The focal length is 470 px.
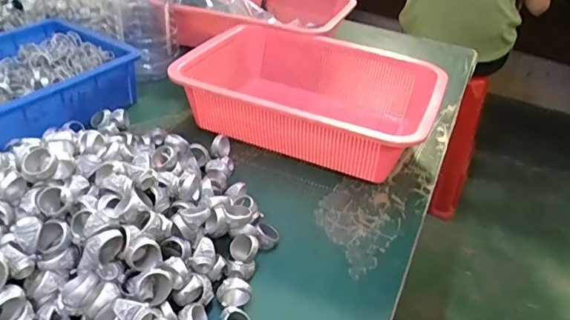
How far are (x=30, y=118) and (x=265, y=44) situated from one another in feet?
1.023

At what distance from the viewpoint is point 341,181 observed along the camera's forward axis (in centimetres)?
52.7

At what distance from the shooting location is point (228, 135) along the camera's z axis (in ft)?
1.841

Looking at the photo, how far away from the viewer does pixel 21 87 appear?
55.8 cm

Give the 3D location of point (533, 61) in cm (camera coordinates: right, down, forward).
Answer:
(102.5, -40.9, 193.6)

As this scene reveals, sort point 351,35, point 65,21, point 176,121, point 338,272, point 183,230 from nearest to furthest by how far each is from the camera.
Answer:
point 183,230, point 338,272, point 176,121, point 65,21, point 351,35

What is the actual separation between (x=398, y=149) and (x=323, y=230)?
10.9 cm

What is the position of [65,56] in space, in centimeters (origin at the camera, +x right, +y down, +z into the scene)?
(-27.8, -13.1, 59.5)

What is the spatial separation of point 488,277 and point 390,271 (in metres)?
1.116

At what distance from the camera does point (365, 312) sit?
0.387 metres

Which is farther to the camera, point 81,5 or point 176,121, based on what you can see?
point 81,5

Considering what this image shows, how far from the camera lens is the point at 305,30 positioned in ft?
2.190

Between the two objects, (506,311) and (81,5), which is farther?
(506,311)

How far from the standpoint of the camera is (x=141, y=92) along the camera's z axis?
655 mm

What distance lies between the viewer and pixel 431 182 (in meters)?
0.548

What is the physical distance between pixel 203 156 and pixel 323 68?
23.7cm

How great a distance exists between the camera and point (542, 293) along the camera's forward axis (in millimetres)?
1384

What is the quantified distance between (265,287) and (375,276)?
0.327 feet

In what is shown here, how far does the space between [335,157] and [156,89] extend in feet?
0.991

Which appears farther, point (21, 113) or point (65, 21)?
point (65, 21)

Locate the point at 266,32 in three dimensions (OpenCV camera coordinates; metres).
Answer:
(-0.026, -0.175, 0.645)

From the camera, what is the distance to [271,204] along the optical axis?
1.585ft

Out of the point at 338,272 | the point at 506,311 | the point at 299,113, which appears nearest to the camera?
the point at 338,272
